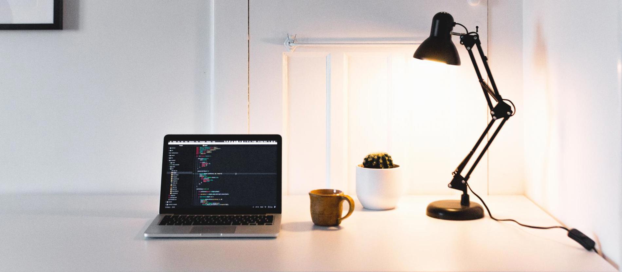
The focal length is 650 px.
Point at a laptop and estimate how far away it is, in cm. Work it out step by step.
Position in the image: (219, 186)
Endpoints: (160, 199), (280, 174)
Size in pixels = √((280 - 160)² + (199 - 174)²) = 123 px
Physical size ≈ 32.3 cm
Depth = focal length · physical size / size in pixels = 650 · 32.3 / 123 = 170.7 cm
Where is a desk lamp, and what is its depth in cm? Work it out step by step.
Position in the image: (497, 111)
Endpoints: (450, 14), (467, 220)
Size in pixels = √((467 - 450)² + (220 - 14)²) = 207 px
Physical size ≈ 53.6 cm
Depth = focal length · physical size / size in pixels = 650 · 53.6 / 207 = 168.3 cm
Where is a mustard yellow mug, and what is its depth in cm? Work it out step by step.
Position in the image: (329, 206)
Endpoints: (311, 206), (353, 206)
Size in pixels = 353 - 311 = 42 px
Physical size ≈ 10.4 cm
Depth = focal length · physical size / size in pixels = 650 · 10.4 / 42 = 161.0 cm
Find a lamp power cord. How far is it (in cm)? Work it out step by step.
Position in the image: (570, 232)
Endpoints: (467, 186), (599, 252)
Size in pixels = √((599 - 467)² + (252 - 186)²) = 148 px
Physical size ≈ 32.9 cm
Depth = focal length · physical size / size in pixels = 650 · 32.9 / 148 = 144.5 cm
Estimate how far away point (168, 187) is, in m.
1.711
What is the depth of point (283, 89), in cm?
198.1
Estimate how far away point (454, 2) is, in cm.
195.2
